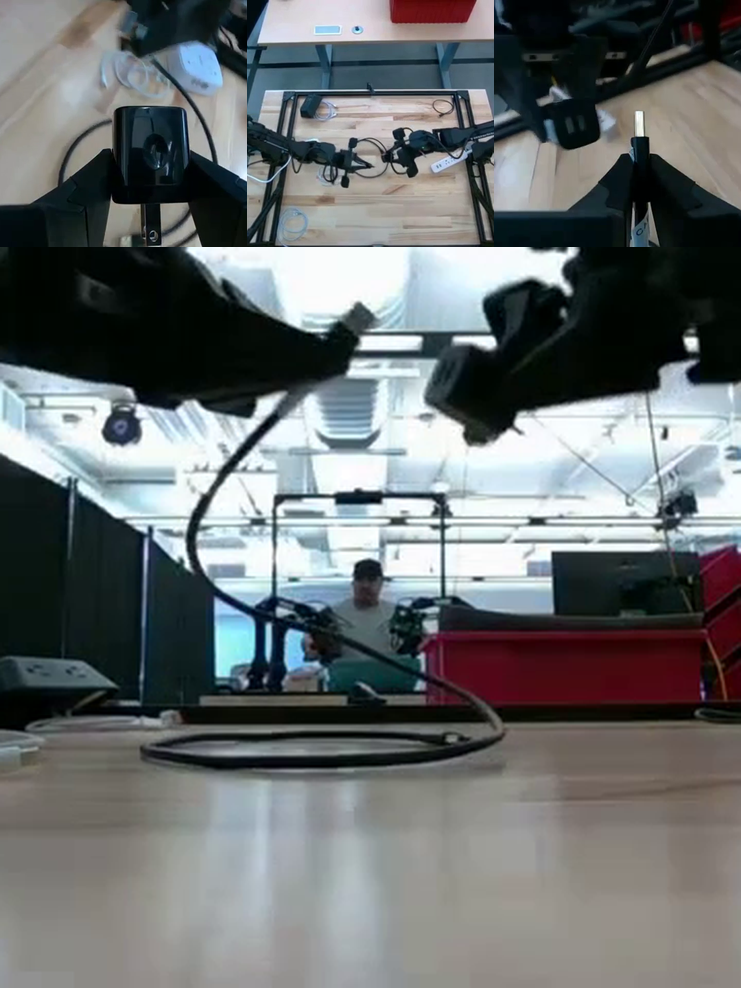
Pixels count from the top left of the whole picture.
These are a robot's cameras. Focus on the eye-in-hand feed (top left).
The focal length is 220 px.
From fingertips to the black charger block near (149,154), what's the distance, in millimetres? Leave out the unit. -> 22
